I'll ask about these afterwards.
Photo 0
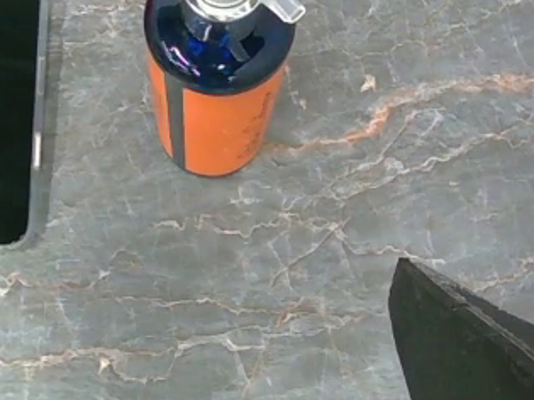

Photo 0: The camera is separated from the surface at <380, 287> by 386mm.
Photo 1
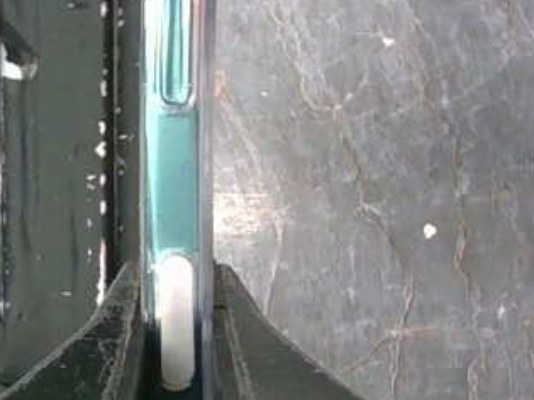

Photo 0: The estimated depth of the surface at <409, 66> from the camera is 414mm.
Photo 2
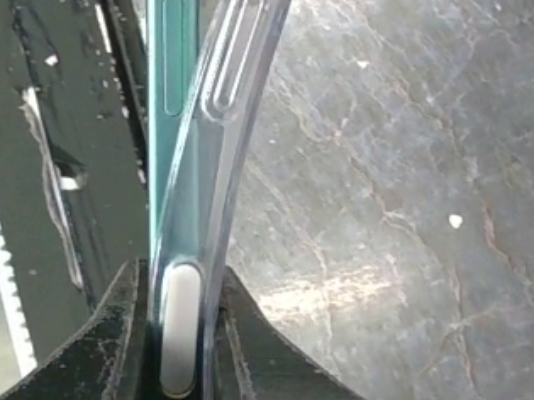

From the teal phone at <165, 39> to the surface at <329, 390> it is 52mm.
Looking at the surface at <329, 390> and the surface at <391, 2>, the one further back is the surface at <391, 2>.
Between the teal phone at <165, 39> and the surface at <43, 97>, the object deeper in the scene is the surface at <43, 97>.
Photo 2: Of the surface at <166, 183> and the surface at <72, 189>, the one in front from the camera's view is the surface at <166, 183>.
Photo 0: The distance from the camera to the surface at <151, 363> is 366mm.
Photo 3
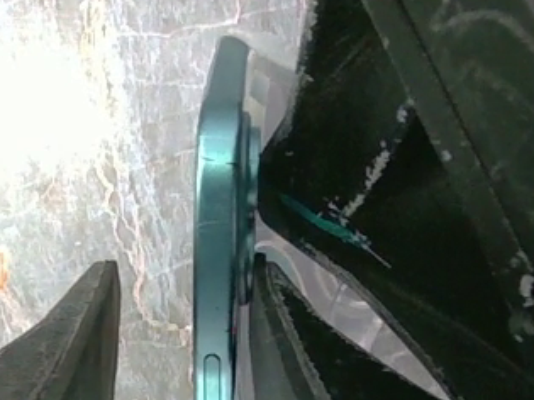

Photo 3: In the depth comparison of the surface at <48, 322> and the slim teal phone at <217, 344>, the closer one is the surface at <48, 322>.
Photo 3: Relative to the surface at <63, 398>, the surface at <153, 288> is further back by 141mm.
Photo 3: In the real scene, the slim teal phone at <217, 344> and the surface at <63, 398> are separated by 60mm, point to point.
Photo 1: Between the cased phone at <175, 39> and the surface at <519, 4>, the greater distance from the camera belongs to the surface at <519, 4>.
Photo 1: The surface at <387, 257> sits 389mm from the camera.
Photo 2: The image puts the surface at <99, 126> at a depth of 457mm.
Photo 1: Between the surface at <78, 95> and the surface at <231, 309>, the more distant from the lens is the surface at <78, 95>.
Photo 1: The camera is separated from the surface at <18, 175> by 399mm.
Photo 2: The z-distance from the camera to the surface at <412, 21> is 400mm.
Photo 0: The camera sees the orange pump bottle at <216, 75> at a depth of 259mm.
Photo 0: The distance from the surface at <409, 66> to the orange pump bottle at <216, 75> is 185mm.
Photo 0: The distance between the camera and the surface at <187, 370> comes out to 367mm.
